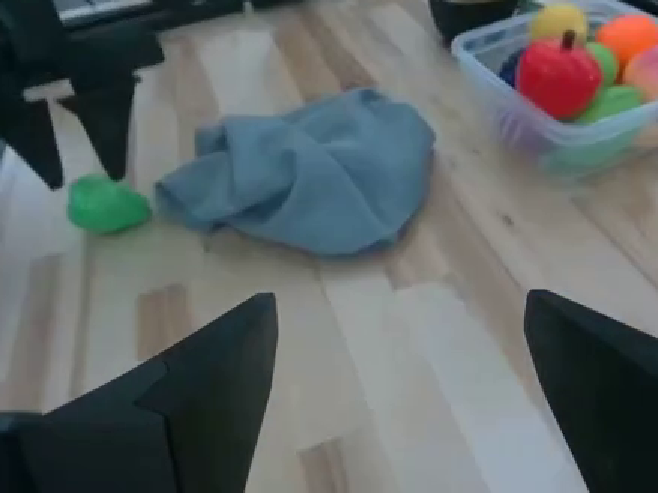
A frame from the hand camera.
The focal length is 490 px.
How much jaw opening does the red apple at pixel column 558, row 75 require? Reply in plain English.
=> Roughly 5.8 cm.
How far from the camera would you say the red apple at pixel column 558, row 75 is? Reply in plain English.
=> Maybe 33.2 cm.
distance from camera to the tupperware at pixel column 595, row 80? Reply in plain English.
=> About 33.6 cm.
